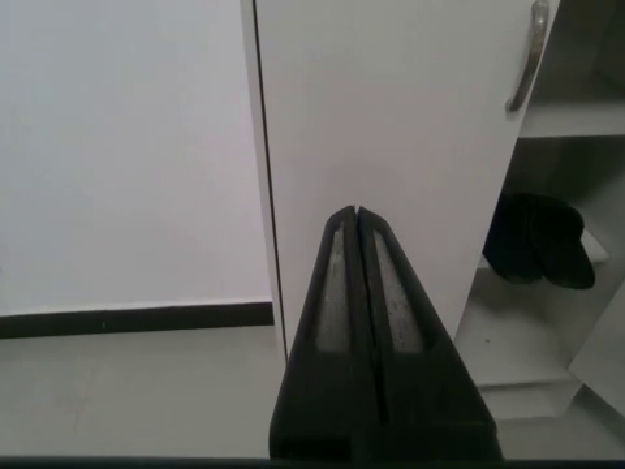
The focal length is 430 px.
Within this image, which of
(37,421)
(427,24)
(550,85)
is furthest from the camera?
(37,421)

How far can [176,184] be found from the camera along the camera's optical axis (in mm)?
773

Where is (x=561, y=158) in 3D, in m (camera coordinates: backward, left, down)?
(-0.776, -0.463, -0.141)

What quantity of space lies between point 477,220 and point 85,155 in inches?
25.00

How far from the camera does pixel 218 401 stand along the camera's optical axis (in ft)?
2.879

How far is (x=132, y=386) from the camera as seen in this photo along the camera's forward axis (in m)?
0.903

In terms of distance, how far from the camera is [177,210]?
31.85 inches

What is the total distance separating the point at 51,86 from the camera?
656mm

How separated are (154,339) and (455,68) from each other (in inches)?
33.86

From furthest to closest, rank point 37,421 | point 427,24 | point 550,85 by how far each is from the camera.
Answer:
point 37,421
point 550,85
point 427,24

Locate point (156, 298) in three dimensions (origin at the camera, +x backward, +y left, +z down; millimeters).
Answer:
(-956, 347, 144)

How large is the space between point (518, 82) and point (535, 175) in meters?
0.477

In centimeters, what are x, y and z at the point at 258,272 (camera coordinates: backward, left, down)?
(-92.1, 11.6, 8.3)

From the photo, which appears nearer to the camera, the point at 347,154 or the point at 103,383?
the point at 347,154

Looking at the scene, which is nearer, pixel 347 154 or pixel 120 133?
pixel 347 154

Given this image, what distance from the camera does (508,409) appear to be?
0.851 meters

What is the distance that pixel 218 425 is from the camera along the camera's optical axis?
845 millimetres

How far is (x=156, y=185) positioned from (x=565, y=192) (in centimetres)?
74.7

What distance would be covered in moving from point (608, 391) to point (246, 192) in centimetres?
72.0

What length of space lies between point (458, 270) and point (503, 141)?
0.188 m

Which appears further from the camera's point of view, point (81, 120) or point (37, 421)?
point (37, 421)

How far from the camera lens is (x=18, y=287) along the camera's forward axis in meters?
0.907

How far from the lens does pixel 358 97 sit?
39.3cm
